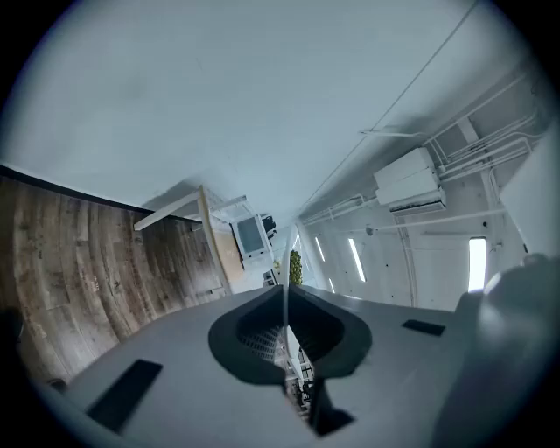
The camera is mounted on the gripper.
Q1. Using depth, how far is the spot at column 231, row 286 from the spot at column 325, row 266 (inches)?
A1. 245.0

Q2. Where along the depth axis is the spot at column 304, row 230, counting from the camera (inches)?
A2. 254.1

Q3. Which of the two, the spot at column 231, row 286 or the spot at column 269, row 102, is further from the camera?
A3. spot at column 231, row 286

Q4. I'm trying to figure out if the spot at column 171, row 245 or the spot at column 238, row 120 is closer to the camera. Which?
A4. spot at column 238, row 120

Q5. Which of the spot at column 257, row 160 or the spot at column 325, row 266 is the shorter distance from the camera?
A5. spot at column 257, row 160

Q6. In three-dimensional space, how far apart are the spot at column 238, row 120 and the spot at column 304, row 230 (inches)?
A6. 241.9

